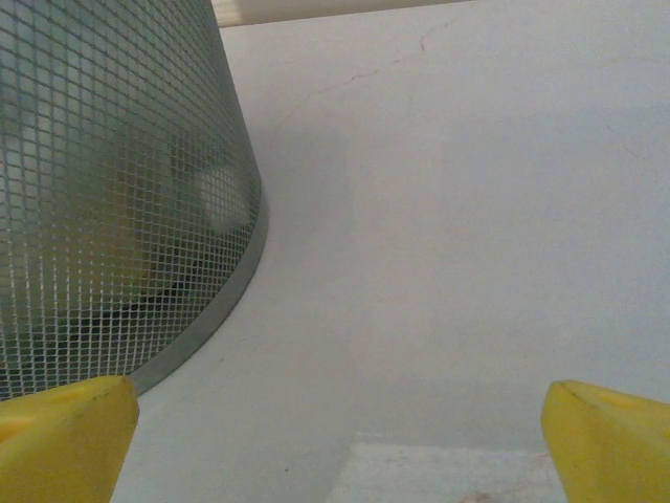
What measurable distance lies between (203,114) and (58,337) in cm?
9.3

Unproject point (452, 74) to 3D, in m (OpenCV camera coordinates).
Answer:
(0.087, -0.128, 0.297)

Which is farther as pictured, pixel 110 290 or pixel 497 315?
pixel 497 315

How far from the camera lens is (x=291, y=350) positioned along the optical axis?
0.586ft

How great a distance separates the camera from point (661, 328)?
16.1cm

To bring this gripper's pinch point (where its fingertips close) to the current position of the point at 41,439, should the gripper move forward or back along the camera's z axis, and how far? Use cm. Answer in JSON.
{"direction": "back", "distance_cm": 2.8}

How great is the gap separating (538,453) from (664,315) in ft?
0.261

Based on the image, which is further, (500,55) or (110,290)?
(500,55)

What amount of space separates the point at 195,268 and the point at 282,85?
0.676 feet

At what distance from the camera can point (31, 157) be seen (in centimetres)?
10.5

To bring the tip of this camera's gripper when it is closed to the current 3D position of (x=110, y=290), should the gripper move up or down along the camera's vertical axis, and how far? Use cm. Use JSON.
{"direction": "up", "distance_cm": 2.0}

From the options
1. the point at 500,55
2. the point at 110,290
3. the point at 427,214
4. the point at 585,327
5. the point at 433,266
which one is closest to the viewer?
the point at 110,290

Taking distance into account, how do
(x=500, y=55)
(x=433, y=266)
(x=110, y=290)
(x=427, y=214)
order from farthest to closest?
(x=500, y=55)
(x=427, y=214)
(x=433, y=266)
(x=110, y=290)

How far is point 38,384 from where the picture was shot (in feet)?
0.457

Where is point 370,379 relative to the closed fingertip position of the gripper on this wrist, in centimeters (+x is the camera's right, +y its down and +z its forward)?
(1.4, 1.8, 7.1)

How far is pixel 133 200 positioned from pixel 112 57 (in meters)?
0.042

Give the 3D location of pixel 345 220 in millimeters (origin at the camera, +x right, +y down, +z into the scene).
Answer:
(7, -17, 222)

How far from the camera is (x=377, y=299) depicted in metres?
0.188

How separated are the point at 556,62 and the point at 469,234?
17.6 cm

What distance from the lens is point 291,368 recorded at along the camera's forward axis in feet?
0.568

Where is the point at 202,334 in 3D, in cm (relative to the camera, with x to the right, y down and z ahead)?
(-5.9, 3.8, 18.5)

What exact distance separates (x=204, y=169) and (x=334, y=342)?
0.090 meters

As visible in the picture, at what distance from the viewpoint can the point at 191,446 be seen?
15.8 cm

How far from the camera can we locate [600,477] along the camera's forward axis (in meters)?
0.075

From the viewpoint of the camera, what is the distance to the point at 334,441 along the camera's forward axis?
0.500ft

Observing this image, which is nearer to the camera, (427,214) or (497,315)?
(497,315)

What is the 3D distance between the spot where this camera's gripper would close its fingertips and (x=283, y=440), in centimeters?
7.5
